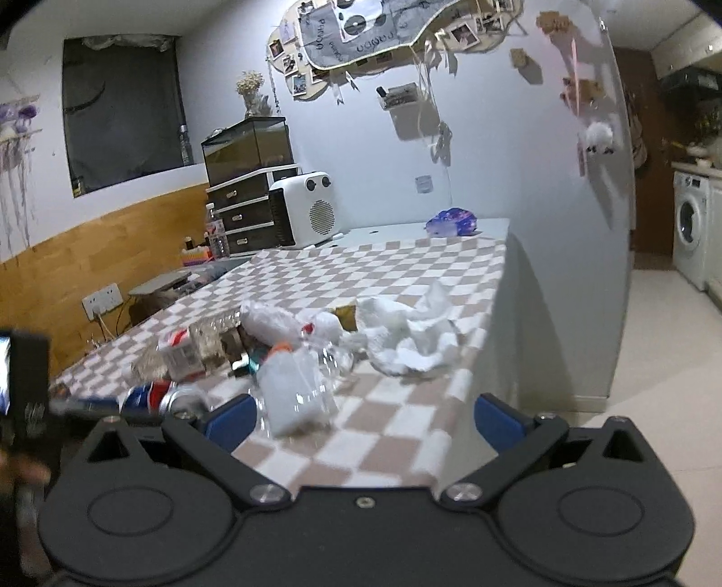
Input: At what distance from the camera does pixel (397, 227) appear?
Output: 1.074 m
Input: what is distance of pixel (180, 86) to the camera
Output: 1.229 m
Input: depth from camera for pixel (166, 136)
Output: 1.237 m
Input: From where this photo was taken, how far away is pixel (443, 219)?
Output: 0.779 m
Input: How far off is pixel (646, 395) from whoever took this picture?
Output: 1.028 m
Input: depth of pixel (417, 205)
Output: 1.073 m
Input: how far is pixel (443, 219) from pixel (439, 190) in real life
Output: 0.295 m
